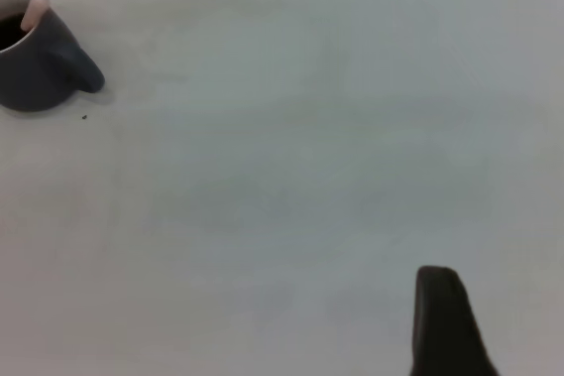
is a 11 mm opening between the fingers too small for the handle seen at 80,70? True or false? True
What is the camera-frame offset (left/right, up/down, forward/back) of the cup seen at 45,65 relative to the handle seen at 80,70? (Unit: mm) left: 23, up: 3, back: 10
